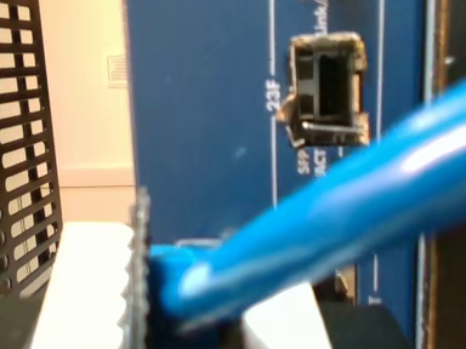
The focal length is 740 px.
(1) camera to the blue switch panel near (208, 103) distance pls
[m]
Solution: The range from the camera to the blue switch panel near (208, 103) is 0.113 m.
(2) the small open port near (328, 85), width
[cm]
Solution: The small open port near (328, 85) is approximately 1.1 cm in width.
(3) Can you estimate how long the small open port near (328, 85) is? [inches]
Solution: From one end to the other, the small open port near (328, 85) is roughly 0.6 in.
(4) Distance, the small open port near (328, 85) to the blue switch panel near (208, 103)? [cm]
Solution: The real-world distance between the small open port near (328, 85) and the blue switch panel near (208, 103) is approximately 1.8 cm.
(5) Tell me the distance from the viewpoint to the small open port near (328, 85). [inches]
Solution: Measured from the camera, the small open port near (328, 85) is 4.3 in away.
